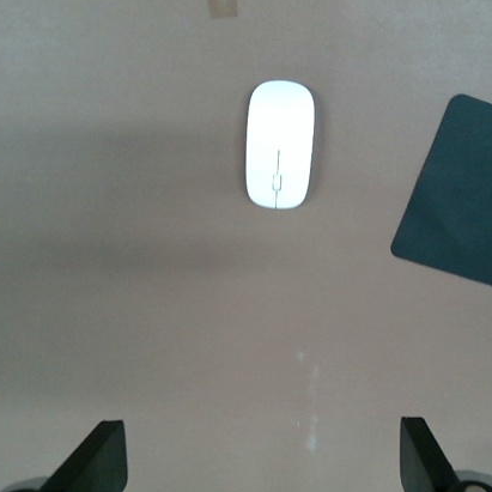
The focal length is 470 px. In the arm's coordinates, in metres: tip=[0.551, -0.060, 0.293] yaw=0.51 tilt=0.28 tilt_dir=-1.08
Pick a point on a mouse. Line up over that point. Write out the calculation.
Mouse: pixel (280, 161)
Spot straight below the gripper: (284, 206)
Error right in the picture ≈ -0.002 m
Error up in the picture ≈ 0.044 m
Picture right, in the arm's axes = (cos(yaw), sin(yaw)) = (cos(0.51), sin(0.51)) = (0.873, 0.488)
Picture up, in the arm's axes = (-sin(yaw), cos(yaw)) = (-0.488, 0.873)
Move = error right · picture right + error up · picture up = -0.002 · (0.873, 0.488) + 0.044 · (-0.488, 0.873) = (-0.023, 0.037) m
Goal = tip + move = (0.551, -0.060) + (-0.023, 0.037) = (0.528, -0.023) m
Length of the move = √((-0.023)² + 0.037²) = 0.044 m
Lined up before the move (within 0.02 m)? 0.044 ≥ 0.02, so no
